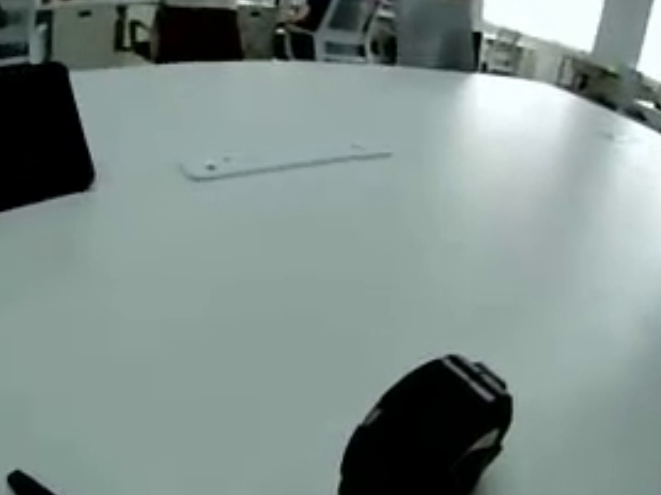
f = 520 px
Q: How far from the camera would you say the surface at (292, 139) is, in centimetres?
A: approximately 72.6 cm
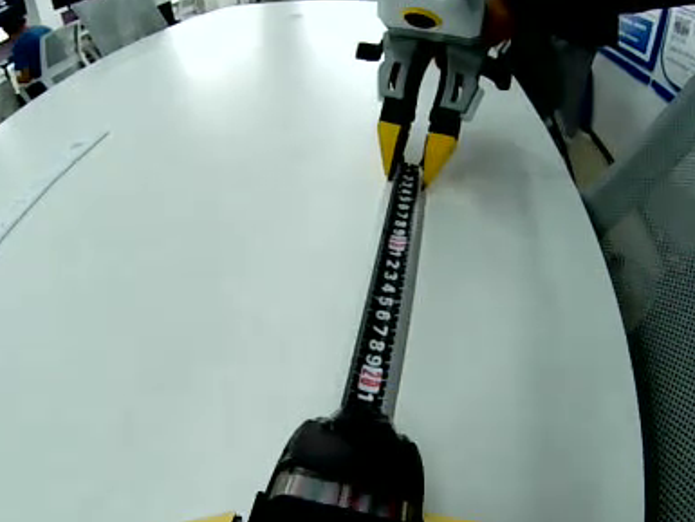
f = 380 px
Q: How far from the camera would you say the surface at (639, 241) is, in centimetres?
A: approximately 27.2 cm
